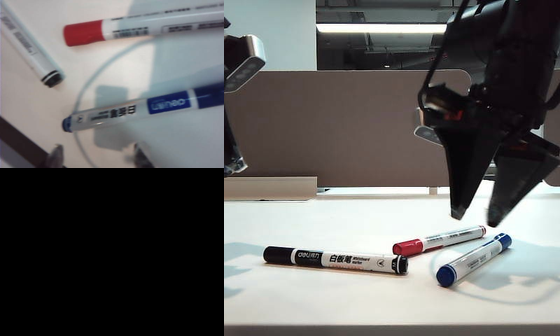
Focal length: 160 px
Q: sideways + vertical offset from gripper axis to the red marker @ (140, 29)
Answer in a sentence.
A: Go 2.5 centimetres right and 5.7 centimetres up.
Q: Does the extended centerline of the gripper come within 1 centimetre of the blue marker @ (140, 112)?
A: No
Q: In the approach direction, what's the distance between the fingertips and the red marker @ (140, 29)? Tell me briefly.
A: Estimated 4.7 centimetres.
